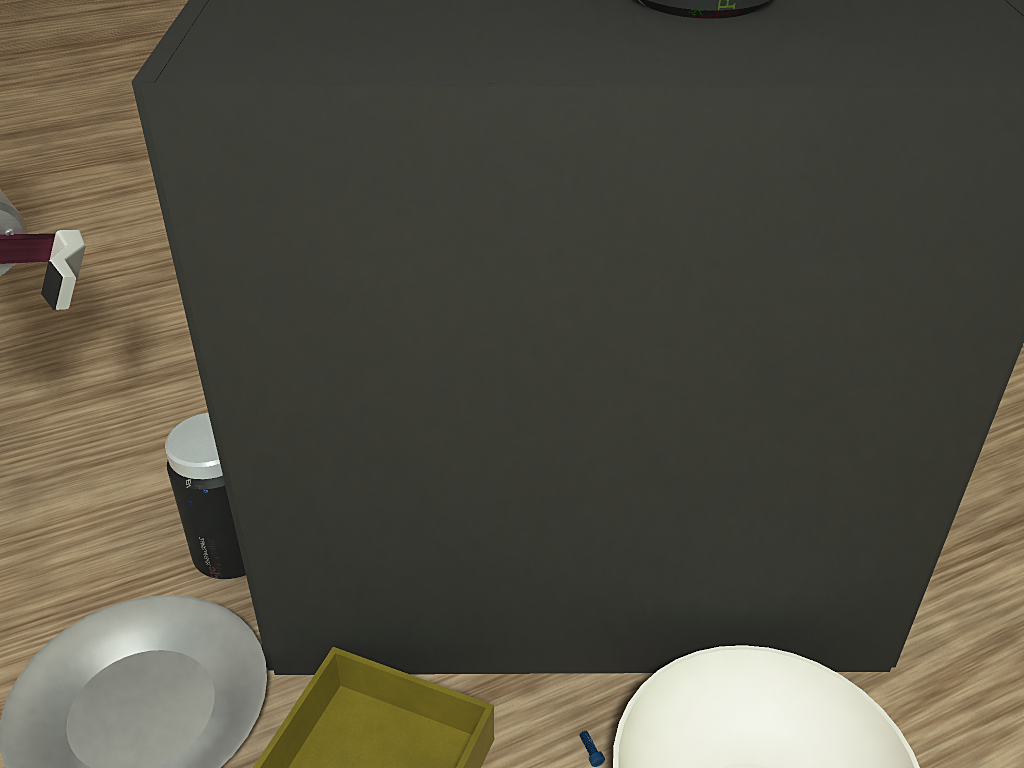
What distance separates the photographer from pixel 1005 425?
0.89 m

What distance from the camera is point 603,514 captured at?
595 mm

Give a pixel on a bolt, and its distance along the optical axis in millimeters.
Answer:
(592,750), 637 millimeters

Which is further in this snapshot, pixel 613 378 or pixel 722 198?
pixel 613 378

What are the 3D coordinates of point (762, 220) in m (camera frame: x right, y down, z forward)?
(0.116, -0.075, 0.475)

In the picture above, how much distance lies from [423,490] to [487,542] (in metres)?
0.06

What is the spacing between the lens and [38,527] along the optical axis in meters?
0.79

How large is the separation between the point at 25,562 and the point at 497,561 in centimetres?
38.1

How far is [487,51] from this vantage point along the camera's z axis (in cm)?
46.4

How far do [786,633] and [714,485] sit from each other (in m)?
0.15

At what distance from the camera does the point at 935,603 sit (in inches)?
29.06

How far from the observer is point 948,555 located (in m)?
0.77

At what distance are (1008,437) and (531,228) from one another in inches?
23.26

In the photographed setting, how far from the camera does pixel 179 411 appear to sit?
0.90 m

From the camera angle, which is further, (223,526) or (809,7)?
(223,526)

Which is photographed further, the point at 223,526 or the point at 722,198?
the point at 223,526

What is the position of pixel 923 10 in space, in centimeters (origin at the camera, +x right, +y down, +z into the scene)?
(20.5, -18.6, 51.1)

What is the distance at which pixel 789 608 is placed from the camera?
649mm
